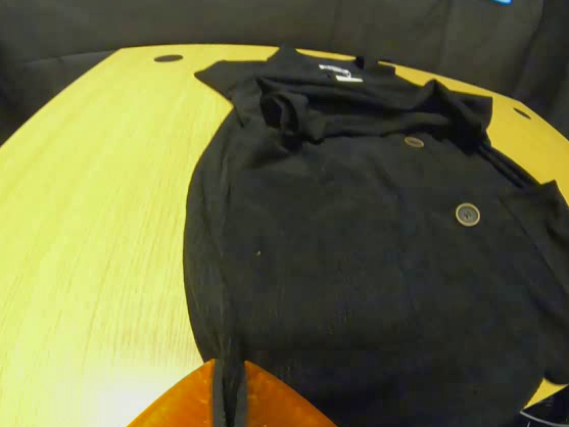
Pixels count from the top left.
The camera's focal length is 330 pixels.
What is the depth value of point (246, 267)? A rough figure will do. Spell it out.
seven inches
Please report the distance between the lens and point (48, 262). A rough figure will do. Spell it out.
six inches
Distance from camera: which is greater, point (346, 316) or point (143, 169)?
point (143, 169)
what depth is point (383, 359) at
A rough figure will do. Spell it out.
six inches
Point (99, 26) closer than 38 inches to the lens?
yes
